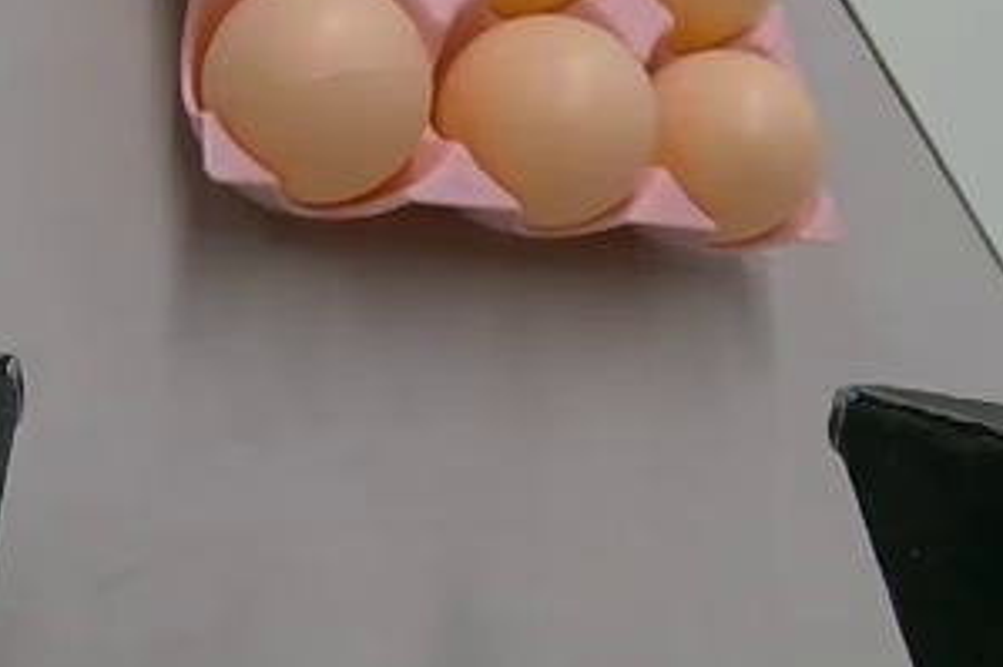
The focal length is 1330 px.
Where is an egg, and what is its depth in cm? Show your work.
Location: (743, 122)
Edge pixels: (688, 59), (792, 215)
Span in the image = √((792 - 688)² + (215 - 59)²) = 187 px
True span ≈ 3.6 cm
Distance = focal length × true span / span in the image = 1330 × 3.6 / 187 = 25.6 cm
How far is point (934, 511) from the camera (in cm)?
8.9
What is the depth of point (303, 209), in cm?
22.2
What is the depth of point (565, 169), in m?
0.228
